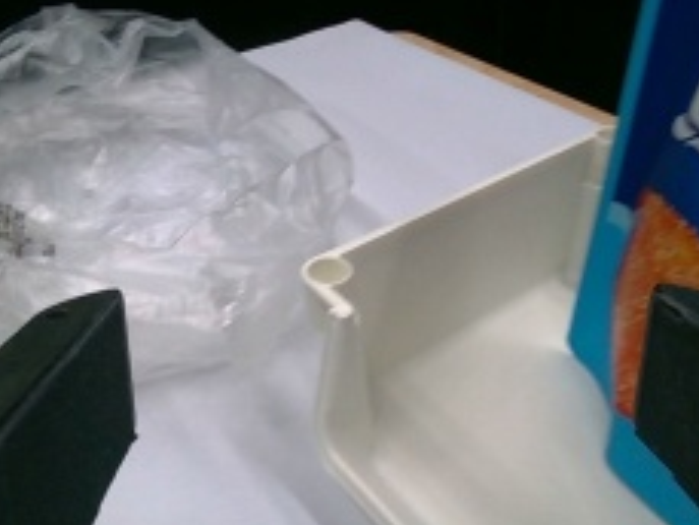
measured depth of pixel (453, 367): 0.32m
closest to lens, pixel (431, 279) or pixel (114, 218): pixel (431, 279)
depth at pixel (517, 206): 0.31m
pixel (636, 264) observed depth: 0.25m
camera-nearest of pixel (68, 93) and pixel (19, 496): pixel (19, 496)
